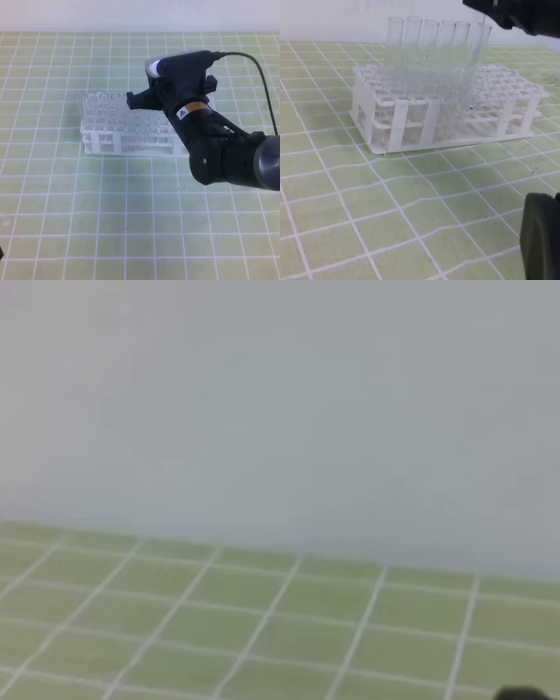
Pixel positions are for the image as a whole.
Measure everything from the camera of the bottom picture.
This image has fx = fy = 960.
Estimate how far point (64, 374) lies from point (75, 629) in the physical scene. 6 inches
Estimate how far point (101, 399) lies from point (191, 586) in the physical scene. 5 inches
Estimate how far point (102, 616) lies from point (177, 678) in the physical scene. 3 inches
